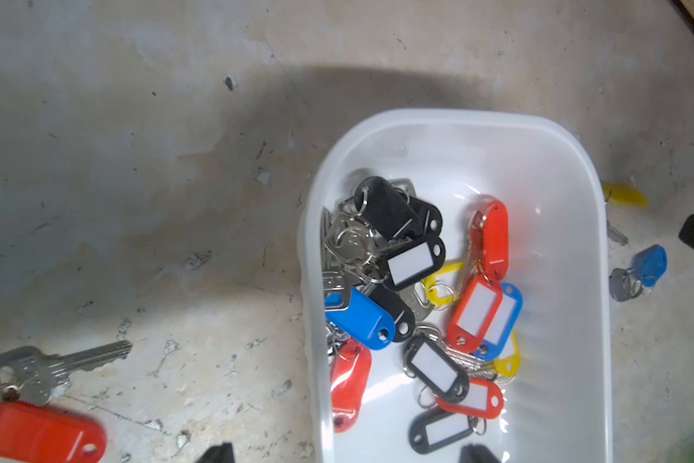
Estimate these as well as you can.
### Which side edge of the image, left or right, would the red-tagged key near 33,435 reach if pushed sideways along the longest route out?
right

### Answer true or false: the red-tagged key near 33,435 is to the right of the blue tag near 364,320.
false

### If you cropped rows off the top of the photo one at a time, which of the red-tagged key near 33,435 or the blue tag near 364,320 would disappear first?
the blue tag

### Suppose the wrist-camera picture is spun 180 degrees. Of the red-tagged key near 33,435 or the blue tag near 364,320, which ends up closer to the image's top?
the red-tagged key

